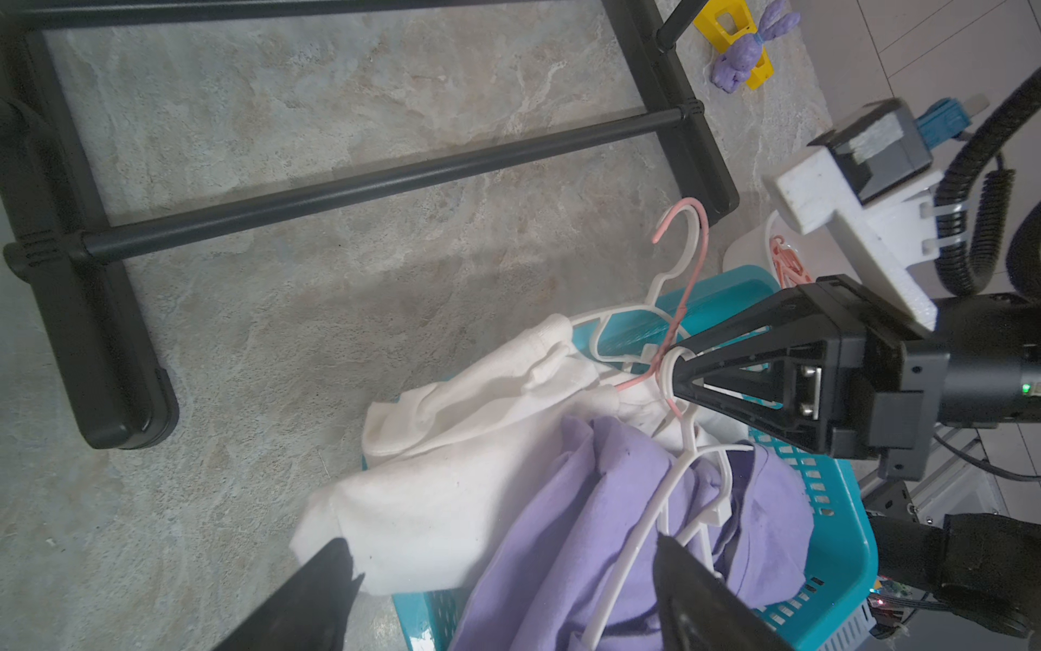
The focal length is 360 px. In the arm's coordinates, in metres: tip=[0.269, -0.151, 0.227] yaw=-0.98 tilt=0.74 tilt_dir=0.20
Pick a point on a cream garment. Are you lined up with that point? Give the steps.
Cream garment: at (461, 448)
Going straight down, the gripper lands at: (449, 493)
Gap right in the picture ≈ 0.005 m
Gap up in the picture ≈ 0.018 m
Picture right, in the arm's axes = (cos(yaw), sin(yaw)) = (cos(-0.98), sin(-0.98)) = (0.557, -0.830)
Picture up, in the arm's axes = (-sin(yaw), cos(yaw)) = (0.830, 0.557)
Move = gap right × picture right + gap up × picture up = 0.005 × (0.557, -0.830) + 0.018 × (0.830, 0.557) = (0.018, 0.006) m
New position = tip + move = (0.269, -0.151) + (0.018, 0.006) = (0.287, -0.145) m
Length of the move = √(0.018² + 0.006²) = 0.019 m
Lined up (within 0.02 m)? 0.019 < 0.02, so yes
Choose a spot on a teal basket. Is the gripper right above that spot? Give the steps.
Teal basket: at (811, 620)
Going straight down, the gripper lands at: (449, 493)
Gap right in the picture ≈ 0.276 m
Gap up in the picture ≈ -0.104 m
Picture right, in the arm's axes = (cos(yaw), sin(yaw)) = (cos(-0.98), sin(-0.98)) = (0.557, -0.830)
Picture up, in the arm's axes = (-sin(yaw), cos(yaw)) = (0.830, 0.557)
Move = gap right × picture right + gap up × picture up = 0.276 × (0.557, -0.830) + (-0.104) × (0.830, 0.557) = (0.067, -0.287) m
New position = tip + move = (0.269, -0.151) + (0.067, -0.287) = (0.336, -0.438) m
Length of the move = √(0.067² + (-0.287)²) = 0.295 m
Lined up (within 0.02 m)? 0.295 ≥ 0.02, so no
